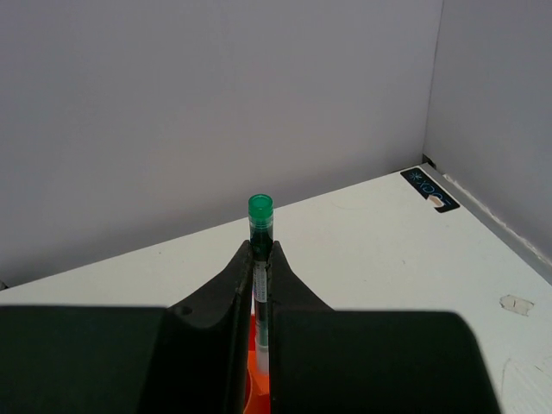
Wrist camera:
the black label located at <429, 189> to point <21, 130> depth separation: 114 mm
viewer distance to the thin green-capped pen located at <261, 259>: 136 mm
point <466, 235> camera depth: 444 mm
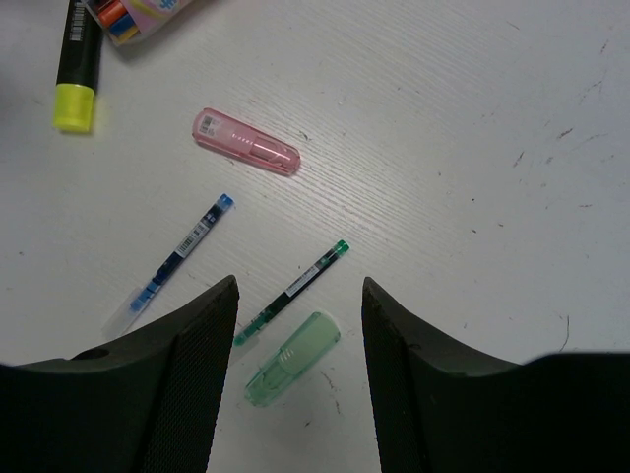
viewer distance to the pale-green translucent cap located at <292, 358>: 282 mm
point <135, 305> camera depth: 290 mm
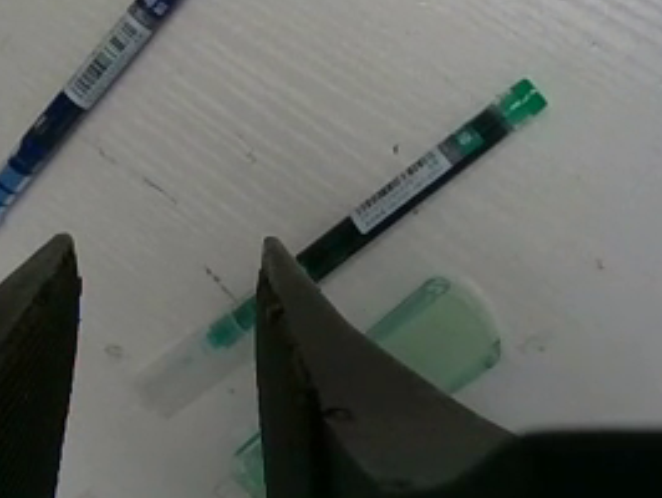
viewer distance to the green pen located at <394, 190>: 264 mm
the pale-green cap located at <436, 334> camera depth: 265 mm
